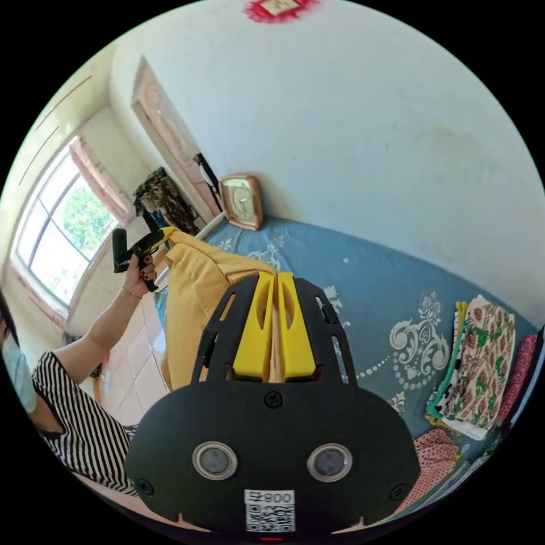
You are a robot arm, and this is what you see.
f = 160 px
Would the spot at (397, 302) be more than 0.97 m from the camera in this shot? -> no
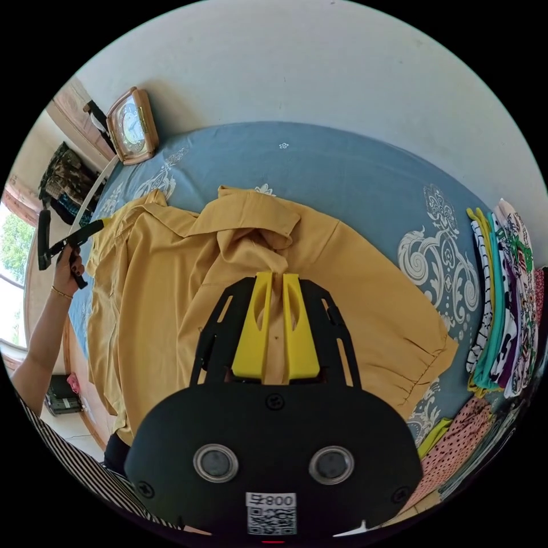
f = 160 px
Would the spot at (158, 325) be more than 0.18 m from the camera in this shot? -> yes
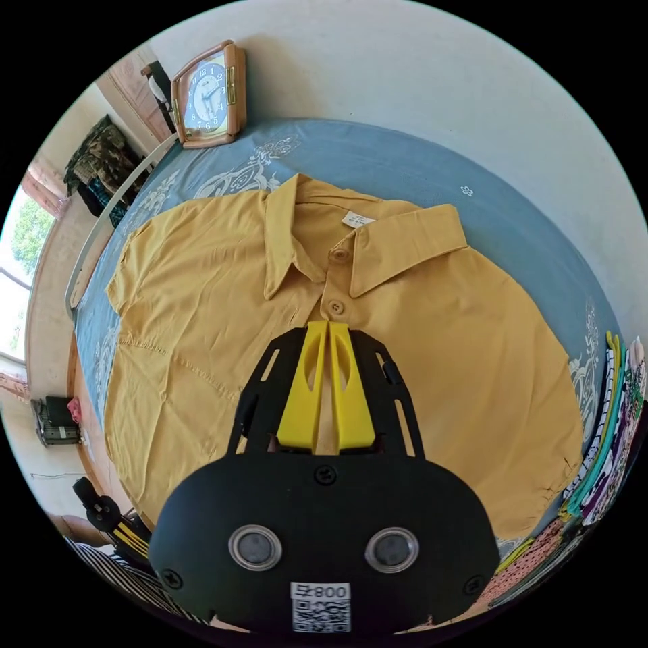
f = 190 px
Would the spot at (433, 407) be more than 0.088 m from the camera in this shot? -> yes
